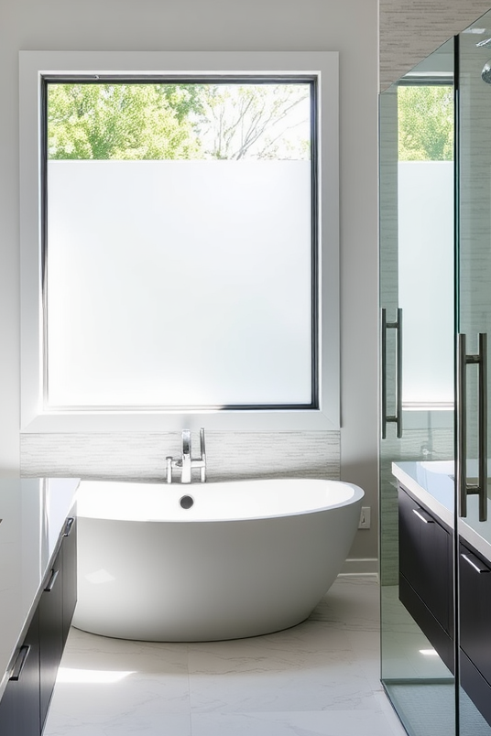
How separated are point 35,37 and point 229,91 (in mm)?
903

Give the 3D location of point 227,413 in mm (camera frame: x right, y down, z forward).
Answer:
(-82, 201, 4534)

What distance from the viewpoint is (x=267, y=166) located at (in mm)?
4556

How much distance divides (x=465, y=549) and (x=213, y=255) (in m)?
2.39

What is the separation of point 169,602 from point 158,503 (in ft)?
2.19

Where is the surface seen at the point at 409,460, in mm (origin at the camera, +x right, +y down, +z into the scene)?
(499, 276, 3096)

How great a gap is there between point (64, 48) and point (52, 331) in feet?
4.19

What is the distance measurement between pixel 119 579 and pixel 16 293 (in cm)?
141

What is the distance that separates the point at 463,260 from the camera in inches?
96.9

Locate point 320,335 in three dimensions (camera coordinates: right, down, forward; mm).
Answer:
(338, -151, 4565)

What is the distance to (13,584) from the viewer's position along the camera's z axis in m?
2.05

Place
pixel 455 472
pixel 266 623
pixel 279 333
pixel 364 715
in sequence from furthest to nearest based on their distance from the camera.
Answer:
pixel 279 333 → pixel 266 623 → pixel 364 715 → pixel 455 472

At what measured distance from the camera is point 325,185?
4.48 meters

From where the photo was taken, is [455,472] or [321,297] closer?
[455,472]

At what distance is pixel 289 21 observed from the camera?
437 cm

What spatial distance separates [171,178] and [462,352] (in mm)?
2427

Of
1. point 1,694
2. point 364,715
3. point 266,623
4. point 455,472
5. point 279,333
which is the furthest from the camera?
point 279,333

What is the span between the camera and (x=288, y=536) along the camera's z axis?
3743 mm

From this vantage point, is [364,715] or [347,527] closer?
[364,715]

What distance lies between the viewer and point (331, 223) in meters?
4.50

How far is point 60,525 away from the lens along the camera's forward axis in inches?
101

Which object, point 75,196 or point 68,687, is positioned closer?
point 68,687

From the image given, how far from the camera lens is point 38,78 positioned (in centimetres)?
430
